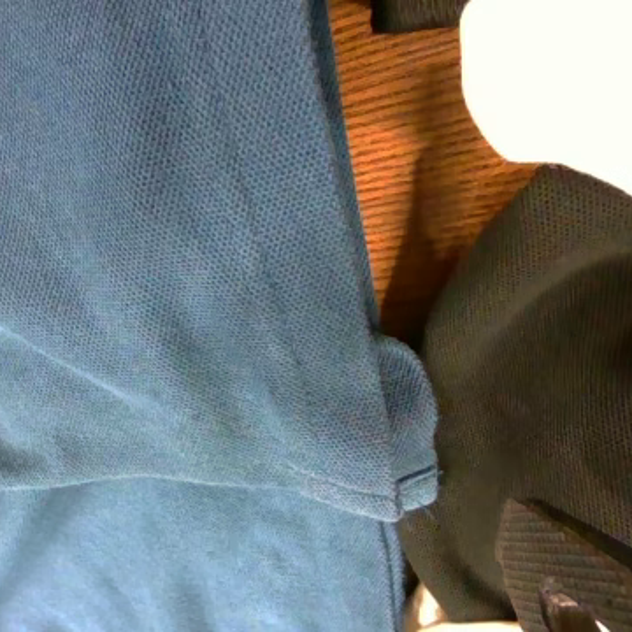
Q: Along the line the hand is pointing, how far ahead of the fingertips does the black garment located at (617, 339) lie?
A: Approx. 0.023 m.
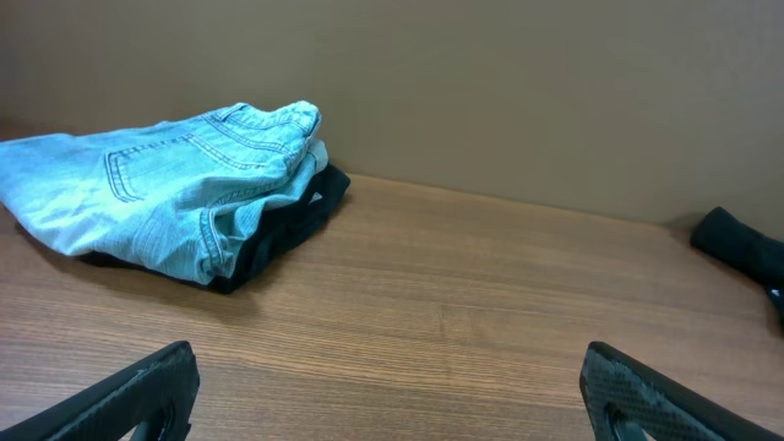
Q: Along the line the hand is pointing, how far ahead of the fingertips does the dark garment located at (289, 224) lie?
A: Approx. 0.304 m.
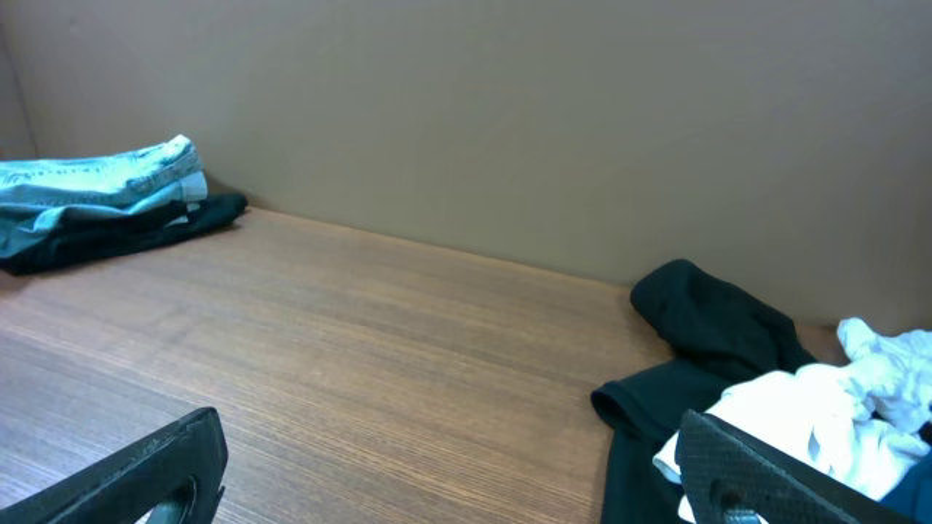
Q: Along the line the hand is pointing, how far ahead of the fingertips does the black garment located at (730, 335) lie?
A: Approx. 0.300 m.
